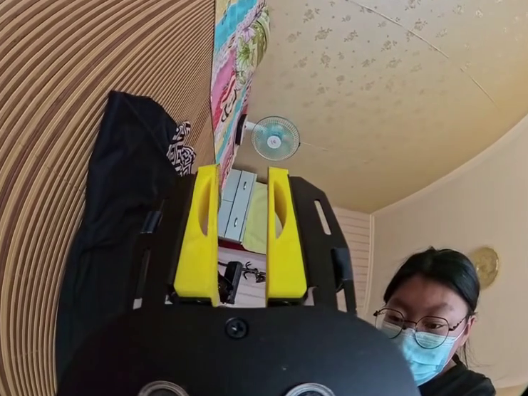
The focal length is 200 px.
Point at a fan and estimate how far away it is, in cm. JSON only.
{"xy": [275, 137], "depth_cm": 144.2}
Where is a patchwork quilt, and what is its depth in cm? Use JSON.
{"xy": [241, 5], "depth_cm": 53.9}
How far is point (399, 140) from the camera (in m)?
1.492
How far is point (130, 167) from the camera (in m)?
0.224
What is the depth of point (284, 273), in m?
0.067
